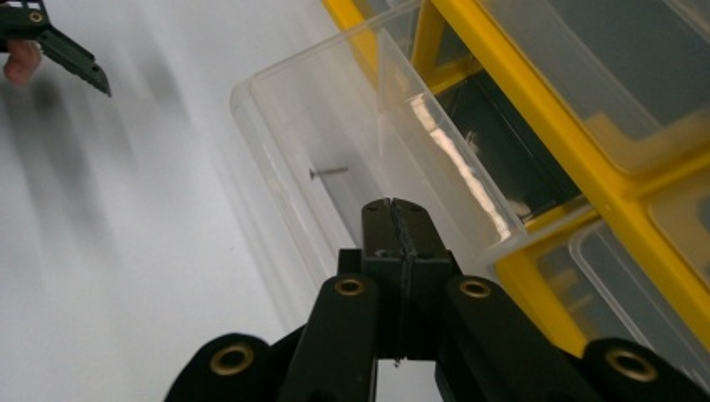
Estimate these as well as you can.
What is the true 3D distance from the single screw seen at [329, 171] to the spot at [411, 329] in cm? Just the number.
18.2

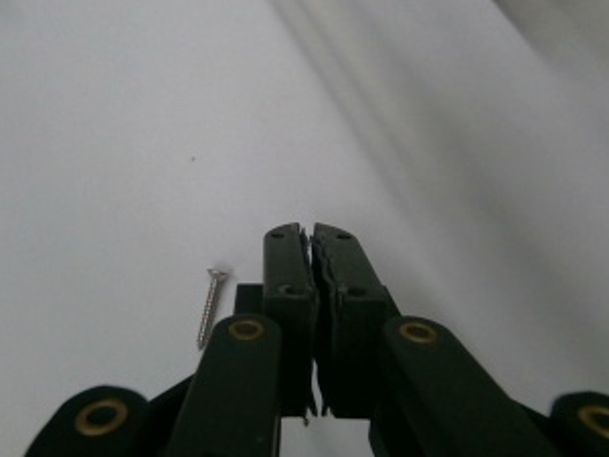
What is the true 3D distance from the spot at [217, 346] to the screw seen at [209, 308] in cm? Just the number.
6.9

